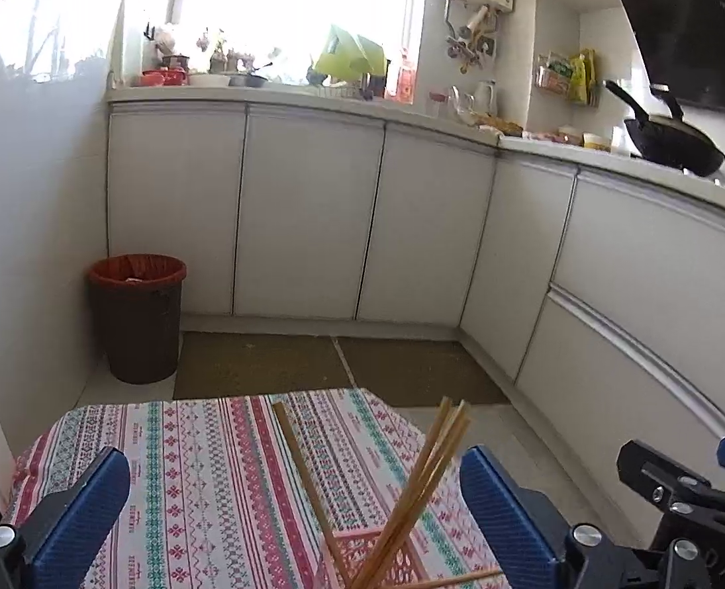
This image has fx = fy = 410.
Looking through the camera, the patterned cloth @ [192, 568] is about 0.31 metres away.
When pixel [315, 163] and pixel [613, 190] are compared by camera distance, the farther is pixel [315, 163].
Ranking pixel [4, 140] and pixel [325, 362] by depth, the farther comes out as pixel [325, 362].
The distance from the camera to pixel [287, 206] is 1.17 metres.
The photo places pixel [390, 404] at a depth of 1.11 metres.
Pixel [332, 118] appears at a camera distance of 1.10 metres.
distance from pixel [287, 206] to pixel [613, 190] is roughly 0.89 metres
